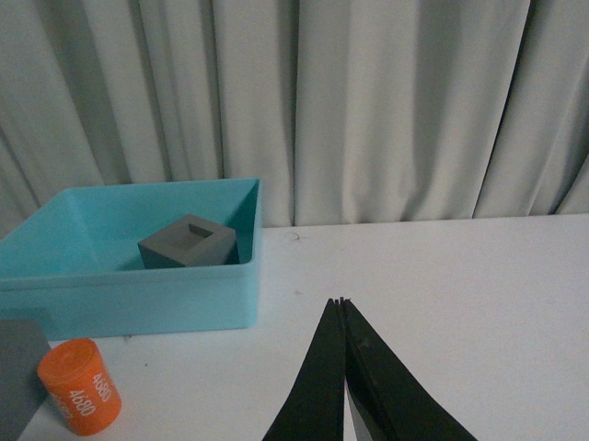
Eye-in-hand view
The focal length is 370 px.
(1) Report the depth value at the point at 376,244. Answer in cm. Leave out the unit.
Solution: 59.3
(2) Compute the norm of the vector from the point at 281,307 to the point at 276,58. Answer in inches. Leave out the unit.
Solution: 13.2
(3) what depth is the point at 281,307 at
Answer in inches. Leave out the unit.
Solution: 18.7
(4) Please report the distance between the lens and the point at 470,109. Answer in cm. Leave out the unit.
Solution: 53.4
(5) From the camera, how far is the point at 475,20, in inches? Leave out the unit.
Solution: 18.4
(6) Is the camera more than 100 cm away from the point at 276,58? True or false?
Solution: False
